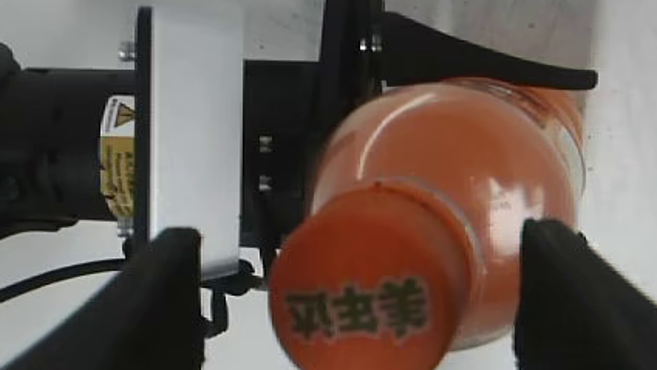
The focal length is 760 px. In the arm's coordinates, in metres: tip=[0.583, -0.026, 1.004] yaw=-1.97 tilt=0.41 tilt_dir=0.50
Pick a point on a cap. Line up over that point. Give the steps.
Cap: at (368, 311)
Where the gripper would land: (361, 282)
Gap right in the picture ≈ 0.004 m
Gap up in the picture ≈ 0.000 m
Picture right, in the arm's axes = (cos(yaw), sin(yaw)) = (cos(-1.97), sin(-1.97)) = (-0.389, -0.921)
Picture up, in the arm's axes = (-sin(yaw), cos(yaw)) = (0.921, -0.389)
Move = gap right × picture right + gap up × picture up = 0.004 × (-0.389, -0.921) + 0.000 × (0.921, -0.389) = (-0.002, -0.004) m
Target = tip + move = (0.583, -0.026) + (-0.002, -0.004) = (0.581, -0.030) m
Distance to move = √((-0.002)² + (-0.004)²) = 0.004 m
Lined up to begin with (within 0.02 m)? 0.004 < 0.02, so yes
